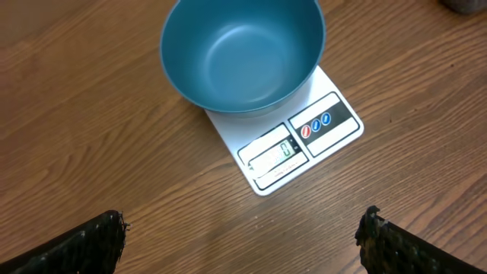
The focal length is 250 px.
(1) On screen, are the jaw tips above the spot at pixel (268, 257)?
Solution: Yes
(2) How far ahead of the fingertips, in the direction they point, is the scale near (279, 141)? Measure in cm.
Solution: 19.4 cm
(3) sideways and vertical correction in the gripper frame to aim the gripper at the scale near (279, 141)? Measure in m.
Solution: Right 0.043 m, down 0.063 m
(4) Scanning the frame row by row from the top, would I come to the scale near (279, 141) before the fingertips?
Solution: Yes
